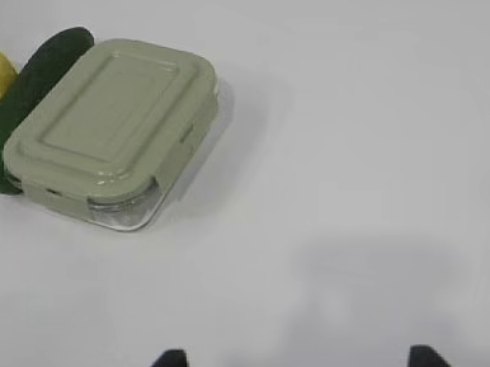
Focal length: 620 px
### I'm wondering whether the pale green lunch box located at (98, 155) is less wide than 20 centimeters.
yes

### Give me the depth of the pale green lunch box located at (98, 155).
about 371 millimeters

